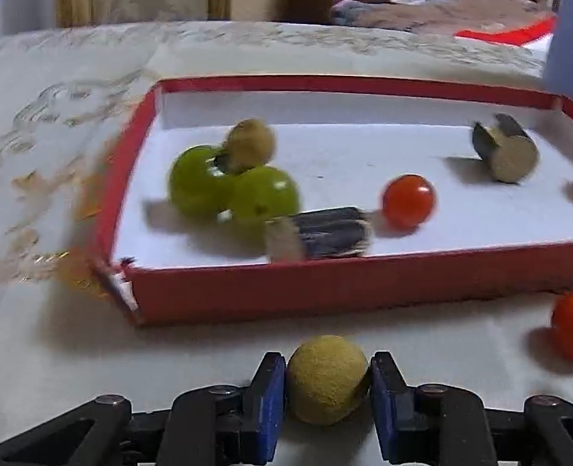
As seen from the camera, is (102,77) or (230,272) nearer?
(230,272)

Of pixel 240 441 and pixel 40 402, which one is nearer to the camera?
pixel 240 441

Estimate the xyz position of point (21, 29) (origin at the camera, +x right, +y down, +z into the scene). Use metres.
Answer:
(-0.517, -0.391, 0.839)

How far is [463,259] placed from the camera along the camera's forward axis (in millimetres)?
186

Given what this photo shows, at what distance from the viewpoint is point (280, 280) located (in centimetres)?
17.6

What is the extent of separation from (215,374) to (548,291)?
154 millimetres

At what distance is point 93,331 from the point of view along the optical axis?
7.31 inches

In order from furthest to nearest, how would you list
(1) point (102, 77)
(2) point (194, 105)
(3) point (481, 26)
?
(3) point (481, 26) > (1) point (102, 77) > (2) point (194, 105)

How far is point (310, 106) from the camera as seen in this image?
0.343 meters

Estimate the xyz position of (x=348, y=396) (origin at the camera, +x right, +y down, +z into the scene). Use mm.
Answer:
(17, 46, 139)

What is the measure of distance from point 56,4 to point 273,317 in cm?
84.6

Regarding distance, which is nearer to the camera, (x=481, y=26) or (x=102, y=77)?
(x=102, y=77)

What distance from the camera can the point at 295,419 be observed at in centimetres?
15.9

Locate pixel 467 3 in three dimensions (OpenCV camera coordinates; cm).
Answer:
(55.6, -72.6, 142.8)

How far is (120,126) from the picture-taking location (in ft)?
1.090

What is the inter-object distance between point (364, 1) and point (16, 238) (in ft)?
4.086

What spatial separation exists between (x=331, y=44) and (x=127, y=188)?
1.320 ft

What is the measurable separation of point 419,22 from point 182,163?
103.8 cm

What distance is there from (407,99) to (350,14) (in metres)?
0.901

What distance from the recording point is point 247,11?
116.5 cm

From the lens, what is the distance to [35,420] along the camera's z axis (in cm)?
14.9

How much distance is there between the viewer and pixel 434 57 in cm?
55.7

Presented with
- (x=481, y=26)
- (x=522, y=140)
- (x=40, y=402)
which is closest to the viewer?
(x=40, y=402)
